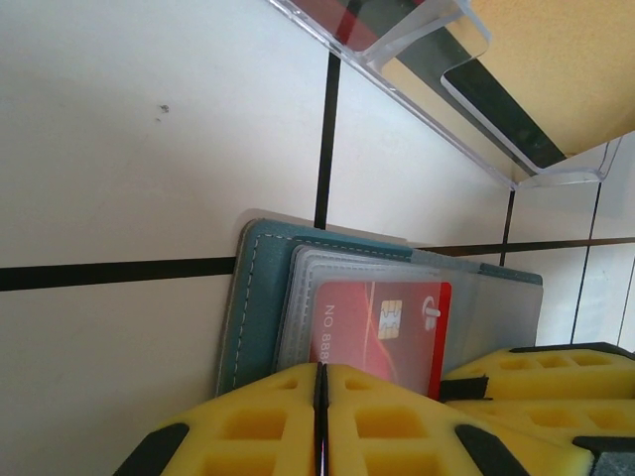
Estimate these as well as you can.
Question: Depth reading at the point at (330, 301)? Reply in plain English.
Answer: I'd say 0.096 m.

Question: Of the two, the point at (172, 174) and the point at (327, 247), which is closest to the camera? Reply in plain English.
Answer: Going with the point at (172, 174).

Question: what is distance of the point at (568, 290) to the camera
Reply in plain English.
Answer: 0.216 m.

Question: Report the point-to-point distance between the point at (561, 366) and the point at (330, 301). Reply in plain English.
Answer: Just about 0.091 m.

